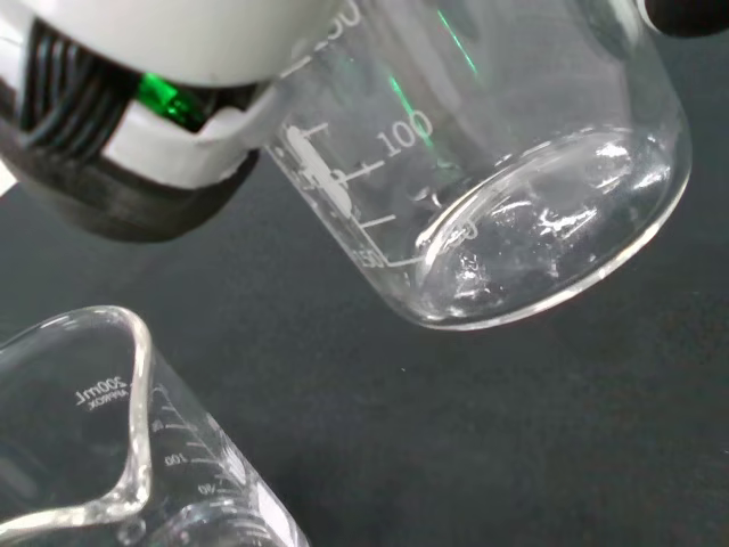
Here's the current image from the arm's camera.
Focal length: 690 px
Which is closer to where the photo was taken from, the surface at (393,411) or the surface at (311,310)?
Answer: the surface at (393,411)
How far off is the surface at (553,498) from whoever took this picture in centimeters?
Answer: 20.5 cm
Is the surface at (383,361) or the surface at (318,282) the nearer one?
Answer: the surface at (383,361)
